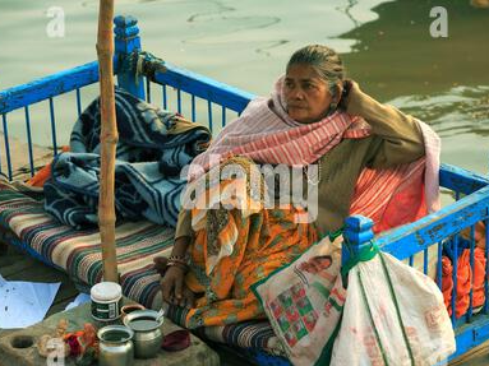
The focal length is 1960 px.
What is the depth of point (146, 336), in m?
6.149
